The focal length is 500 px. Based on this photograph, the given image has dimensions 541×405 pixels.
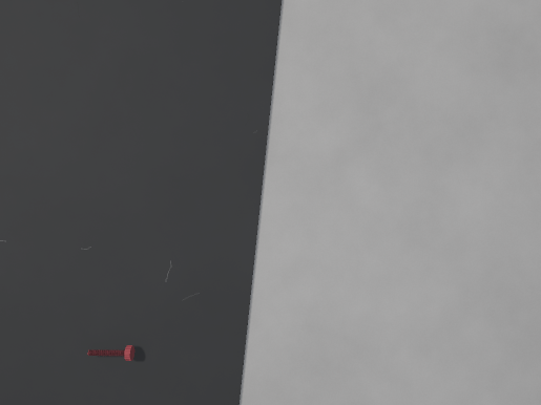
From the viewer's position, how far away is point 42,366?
0.336 m

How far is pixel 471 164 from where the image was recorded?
1.053 ft

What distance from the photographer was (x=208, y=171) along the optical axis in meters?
0.331

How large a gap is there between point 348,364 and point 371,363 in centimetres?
1.5

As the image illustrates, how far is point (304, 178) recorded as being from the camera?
12.91 inches

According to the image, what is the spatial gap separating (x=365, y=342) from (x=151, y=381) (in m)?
0.142

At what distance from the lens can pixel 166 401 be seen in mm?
330

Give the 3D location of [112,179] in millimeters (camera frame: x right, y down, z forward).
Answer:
(-104, -15, 335)

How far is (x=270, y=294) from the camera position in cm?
32.8

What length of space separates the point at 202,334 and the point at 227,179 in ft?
0.337

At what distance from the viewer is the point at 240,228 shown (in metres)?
0.329

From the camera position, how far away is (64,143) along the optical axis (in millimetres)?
338

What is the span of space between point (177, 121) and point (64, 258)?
0.118 metres

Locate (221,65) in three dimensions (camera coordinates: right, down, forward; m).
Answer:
(-0.032, -0.090, 0.332)
